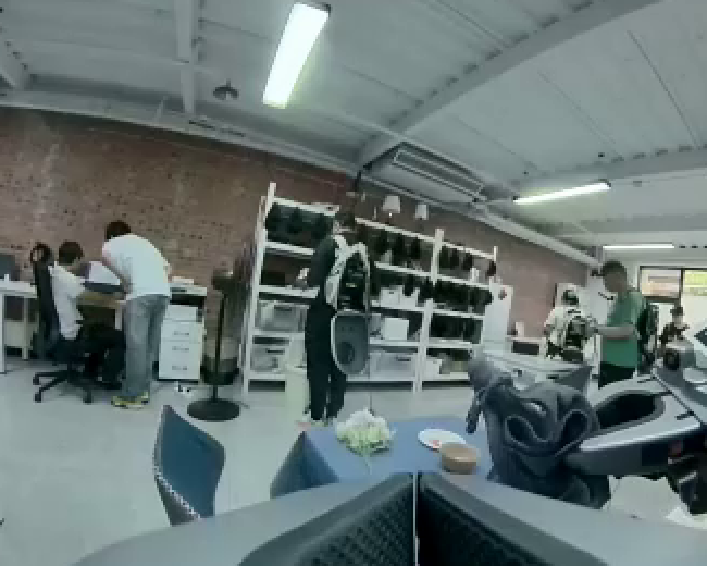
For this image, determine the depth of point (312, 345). 2.48 meters
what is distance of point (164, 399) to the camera 2.64 meters
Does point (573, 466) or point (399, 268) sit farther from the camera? point (399, 268)
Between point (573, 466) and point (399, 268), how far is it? 3.70 meters
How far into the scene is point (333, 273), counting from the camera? 2.33 meters
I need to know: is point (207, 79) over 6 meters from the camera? no
